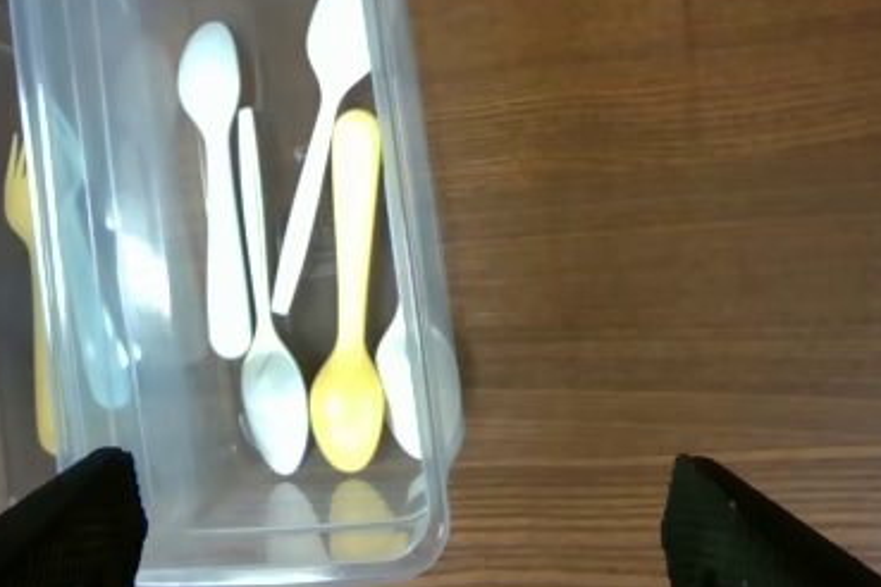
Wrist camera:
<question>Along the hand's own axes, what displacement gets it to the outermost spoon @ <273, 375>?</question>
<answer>6.0 cm to the left, 14.6 cm down, 21.6 cm forward.</answer>
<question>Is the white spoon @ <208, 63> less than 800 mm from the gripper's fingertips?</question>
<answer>Yes.</answer>
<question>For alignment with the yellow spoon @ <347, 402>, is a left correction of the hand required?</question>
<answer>Yes.</answer>
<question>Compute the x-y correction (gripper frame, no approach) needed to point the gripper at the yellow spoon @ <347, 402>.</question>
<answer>2.5 cm to the left, 14.8 cm down.</answer>
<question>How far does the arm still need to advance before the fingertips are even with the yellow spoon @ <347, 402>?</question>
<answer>20.0 cm.</answer>
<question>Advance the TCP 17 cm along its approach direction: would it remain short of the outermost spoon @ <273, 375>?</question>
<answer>Yes.</answer>
